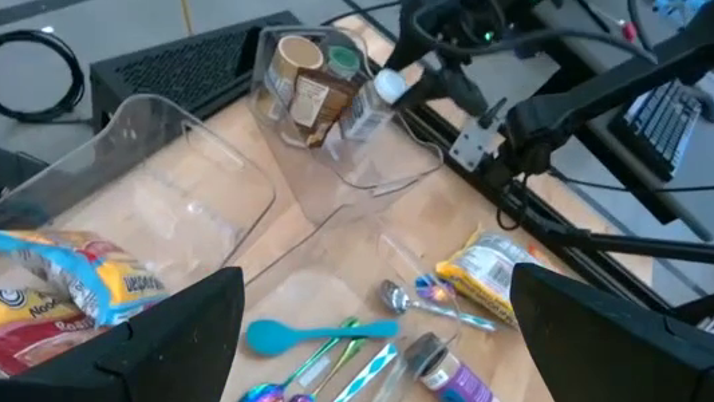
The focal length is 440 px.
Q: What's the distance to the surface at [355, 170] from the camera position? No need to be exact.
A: Approx. 62 centimetres.
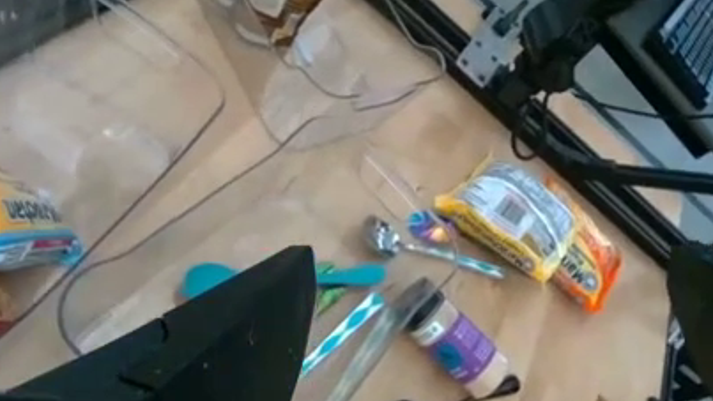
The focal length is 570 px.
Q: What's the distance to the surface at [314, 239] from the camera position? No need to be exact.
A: Approx. 54 centimetres.
